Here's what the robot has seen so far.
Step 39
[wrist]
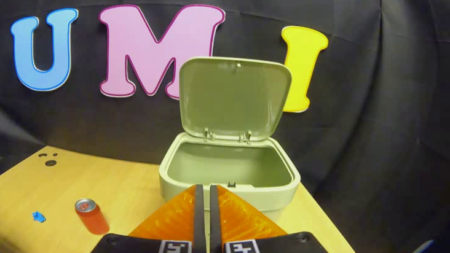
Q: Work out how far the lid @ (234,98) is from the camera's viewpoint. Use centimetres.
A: 32.4 cm.
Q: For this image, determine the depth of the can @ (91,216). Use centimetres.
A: 30.9 cm.
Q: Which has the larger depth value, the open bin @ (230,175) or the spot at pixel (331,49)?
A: The spot at pixel (331,49).
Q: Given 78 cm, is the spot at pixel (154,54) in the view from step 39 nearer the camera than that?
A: Yes.
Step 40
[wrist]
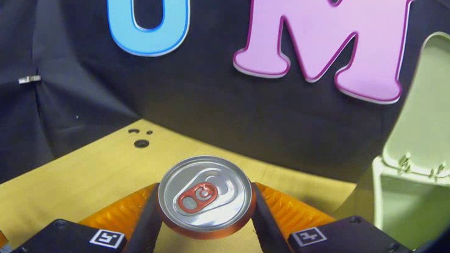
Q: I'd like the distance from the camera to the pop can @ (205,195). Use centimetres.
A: 10.2 cm.
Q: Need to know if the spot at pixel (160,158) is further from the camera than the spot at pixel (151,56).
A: Yes.
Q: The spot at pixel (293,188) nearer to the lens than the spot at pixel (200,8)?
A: No.
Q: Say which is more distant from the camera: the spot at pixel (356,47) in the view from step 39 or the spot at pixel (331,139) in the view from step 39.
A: The spot at pixel (331,139) in the view from step 39.
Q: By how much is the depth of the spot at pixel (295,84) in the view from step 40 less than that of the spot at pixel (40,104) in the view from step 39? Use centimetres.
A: 11.6 cm.
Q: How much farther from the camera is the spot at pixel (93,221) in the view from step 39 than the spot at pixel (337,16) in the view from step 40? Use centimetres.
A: 6.7 cm.
